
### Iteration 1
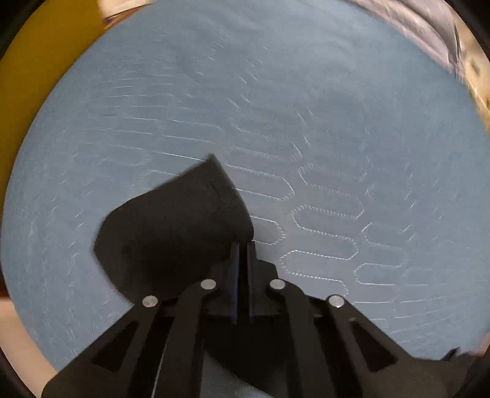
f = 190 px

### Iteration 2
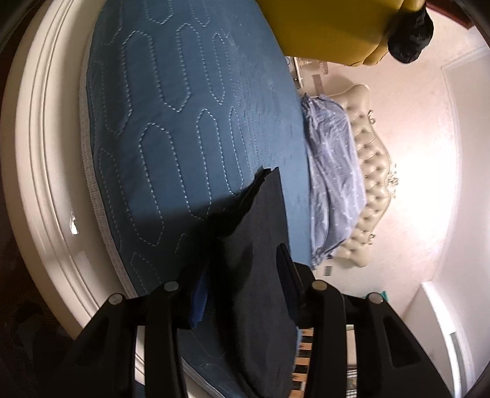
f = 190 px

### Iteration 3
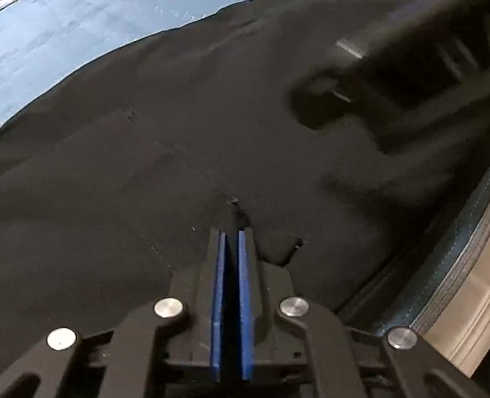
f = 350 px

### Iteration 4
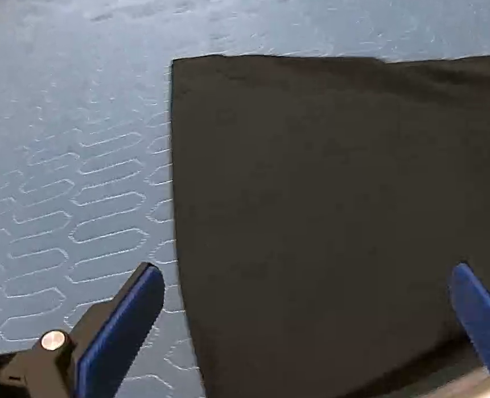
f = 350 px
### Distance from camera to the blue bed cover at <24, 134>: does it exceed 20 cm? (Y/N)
Y

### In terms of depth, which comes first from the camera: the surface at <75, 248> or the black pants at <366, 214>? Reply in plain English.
The black pants at <366, 214> is closer.

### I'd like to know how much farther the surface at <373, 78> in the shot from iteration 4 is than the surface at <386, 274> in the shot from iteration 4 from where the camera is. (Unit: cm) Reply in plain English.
Close to 8.2 cm.

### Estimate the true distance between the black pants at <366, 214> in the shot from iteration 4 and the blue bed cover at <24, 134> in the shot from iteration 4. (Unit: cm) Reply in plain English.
Best guess: 33.8 cm.

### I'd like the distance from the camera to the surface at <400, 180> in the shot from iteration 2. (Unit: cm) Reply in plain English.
Looks like 171.1 cm.

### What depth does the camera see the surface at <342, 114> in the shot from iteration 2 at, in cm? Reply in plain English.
It's roughly 139.9 cm from the lens.

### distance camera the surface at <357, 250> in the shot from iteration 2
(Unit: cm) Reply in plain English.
Somewhere near 200.3 cm.

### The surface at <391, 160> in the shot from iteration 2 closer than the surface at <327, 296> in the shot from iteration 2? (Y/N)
N

